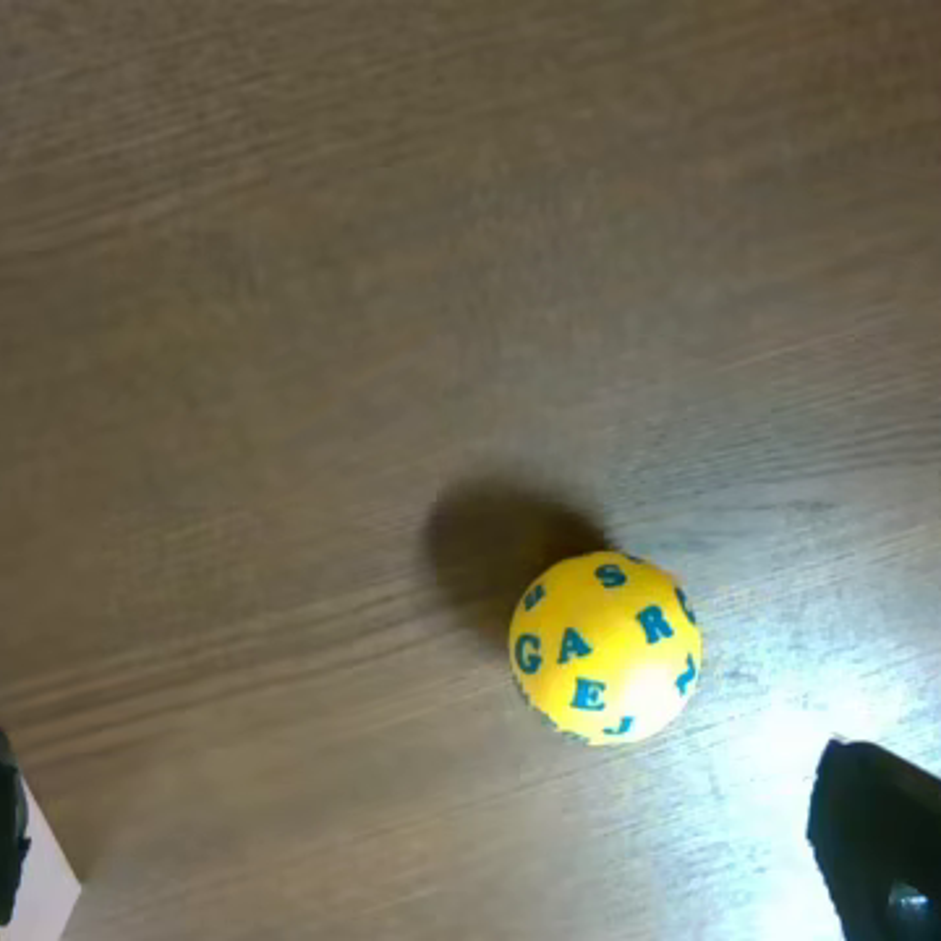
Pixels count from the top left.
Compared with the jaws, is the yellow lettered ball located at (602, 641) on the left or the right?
right
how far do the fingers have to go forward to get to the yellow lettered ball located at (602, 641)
about 0.148 m
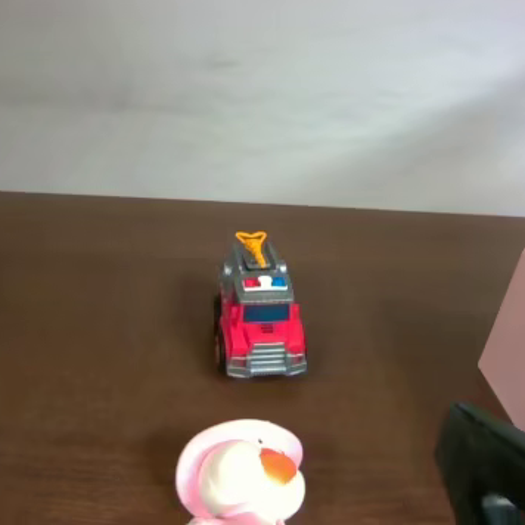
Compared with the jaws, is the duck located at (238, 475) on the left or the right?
right
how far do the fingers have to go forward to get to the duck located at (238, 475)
about 0.088 m
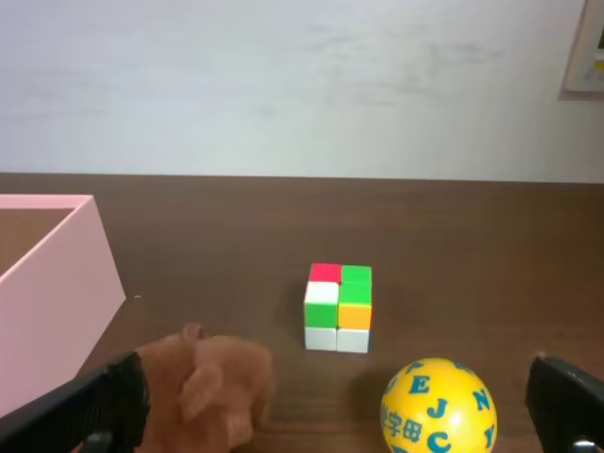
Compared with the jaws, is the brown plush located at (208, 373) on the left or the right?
left
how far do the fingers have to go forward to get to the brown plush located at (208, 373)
about 0.092 m
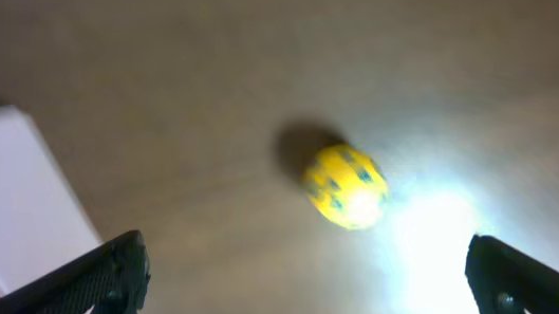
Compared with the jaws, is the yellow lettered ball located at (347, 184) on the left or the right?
right
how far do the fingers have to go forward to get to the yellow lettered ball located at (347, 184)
about 0.152 m
